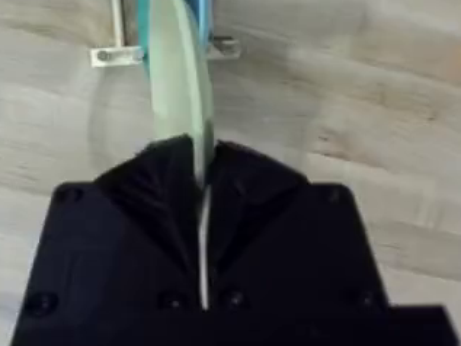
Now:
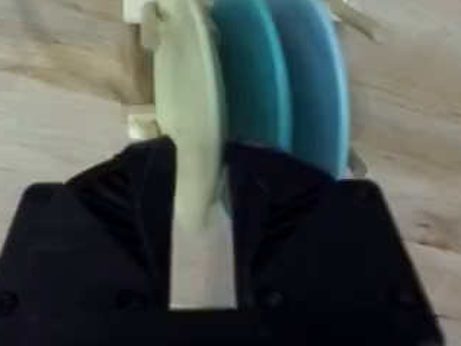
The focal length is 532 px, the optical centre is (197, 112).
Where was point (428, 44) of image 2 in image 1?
out of view
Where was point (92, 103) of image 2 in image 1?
[72, 49]
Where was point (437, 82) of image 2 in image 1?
[306, 23]
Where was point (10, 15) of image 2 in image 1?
out of view
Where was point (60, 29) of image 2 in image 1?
out of view
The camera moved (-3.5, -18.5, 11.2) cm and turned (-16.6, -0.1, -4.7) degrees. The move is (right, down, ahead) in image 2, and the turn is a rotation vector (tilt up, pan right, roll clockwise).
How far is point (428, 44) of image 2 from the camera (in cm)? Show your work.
Same point in image 1: out of view, so can't triangulate
Estimated depth ≈ 31.2 cm
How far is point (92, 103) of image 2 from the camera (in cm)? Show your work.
Same point in image 1: (72, 49)
Lens distortion: small
With the camera's turn undone = (72, 49) rotated by (16.6, 0.1, 4.7) degrees = (75, -129)
Parallax in y = -129 - 103 = -232 px
Pixels from centre = -129 - 112 = -241 px
Depth = (focal length · move down - pixels from centre · move ahead) / parallax = (532 · (-18.5) - (-241) · 11.2) / (-232) = (-9842 - (-2699.2)) / (-232) = -7142.8 / (-232) = 30.8 cm
